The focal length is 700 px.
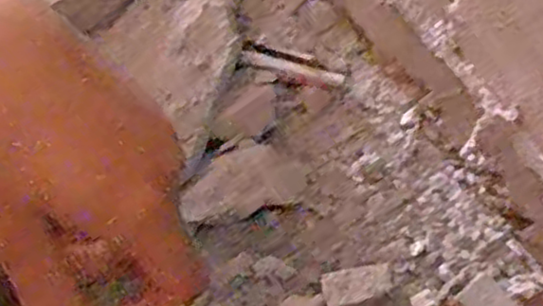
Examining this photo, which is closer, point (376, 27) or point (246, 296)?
point (246, 296)

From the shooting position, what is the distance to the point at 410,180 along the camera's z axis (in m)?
0.704

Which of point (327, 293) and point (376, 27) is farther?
point (376, 27)

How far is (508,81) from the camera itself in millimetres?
527

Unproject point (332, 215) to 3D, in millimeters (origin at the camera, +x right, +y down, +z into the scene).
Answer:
(61, 63, 702)

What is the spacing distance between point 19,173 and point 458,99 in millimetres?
422

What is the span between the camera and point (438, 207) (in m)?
0.692

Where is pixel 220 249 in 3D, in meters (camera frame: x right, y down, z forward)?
(-0.049, 0.093, 0.681)

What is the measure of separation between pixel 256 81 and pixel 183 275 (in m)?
0.203

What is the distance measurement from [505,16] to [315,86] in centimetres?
26.8

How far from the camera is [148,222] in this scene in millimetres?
662

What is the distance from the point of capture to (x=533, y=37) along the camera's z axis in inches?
18.49

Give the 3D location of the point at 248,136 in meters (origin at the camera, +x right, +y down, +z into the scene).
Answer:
(-0.022, -0.016, 0.696)

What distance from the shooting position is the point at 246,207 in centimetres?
68.7

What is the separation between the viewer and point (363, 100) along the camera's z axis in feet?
2.383

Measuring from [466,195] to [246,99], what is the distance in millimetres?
239

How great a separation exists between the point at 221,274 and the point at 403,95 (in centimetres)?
26.1

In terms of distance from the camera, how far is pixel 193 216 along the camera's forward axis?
674 millimetres

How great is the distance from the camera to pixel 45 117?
0.608 metres

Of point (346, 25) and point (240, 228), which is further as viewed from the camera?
point (346, 25)

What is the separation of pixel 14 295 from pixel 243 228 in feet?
0.690
